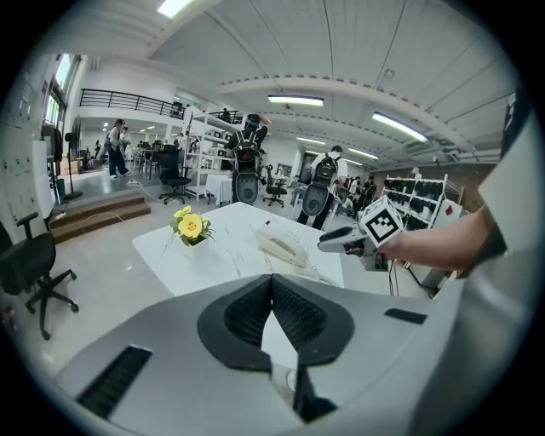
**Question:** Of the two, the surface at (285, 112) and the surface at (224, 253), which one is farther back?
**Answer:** I'd go with the surface at (285, 112).

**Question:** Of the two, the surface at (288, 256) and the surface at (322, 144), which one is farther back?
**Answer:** I'd go with the surface at (322, 144).

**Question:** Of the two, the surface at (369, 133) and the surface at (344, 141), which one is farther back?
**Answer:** I'd go with the surface at (344, 141).

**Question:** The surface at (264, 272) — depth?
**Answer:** Somewhere near 0.38 m.

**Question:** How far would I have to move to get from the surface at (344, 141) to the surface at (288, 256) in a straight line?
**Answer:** About 5.80 m.

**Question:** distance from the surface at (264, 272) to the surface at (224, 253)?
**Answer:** The distance is about 0.15 m.

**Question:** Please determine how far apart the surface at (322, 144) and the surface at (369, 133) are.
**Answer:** Somewhere around 1.86 m.

